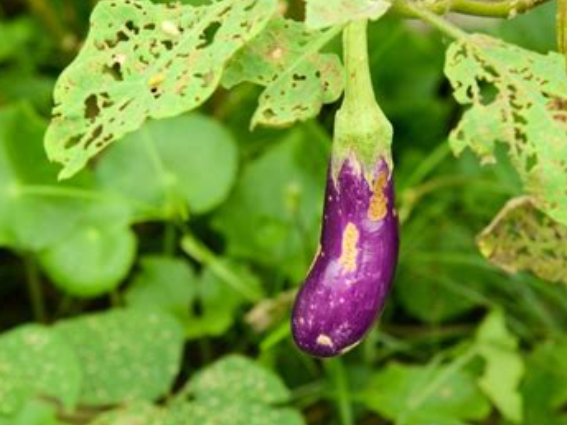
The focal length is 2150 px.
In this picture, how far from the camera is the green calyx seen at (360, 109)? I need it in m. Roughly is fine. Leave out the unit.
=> 0.93
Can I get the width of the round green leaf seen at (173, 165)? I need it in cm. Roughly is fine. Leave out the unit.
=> 6
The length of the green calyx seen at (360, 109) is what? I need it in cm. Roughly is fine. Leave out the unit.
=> 7
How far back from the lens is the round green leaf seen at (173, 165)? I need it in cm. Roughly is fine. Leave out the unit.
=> 144
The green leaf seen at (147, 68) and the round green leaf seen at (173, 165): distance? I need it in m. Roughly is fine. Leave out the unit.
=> 0.49
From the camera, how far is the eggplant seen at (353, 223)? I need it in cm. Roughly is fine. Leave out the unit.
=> 95
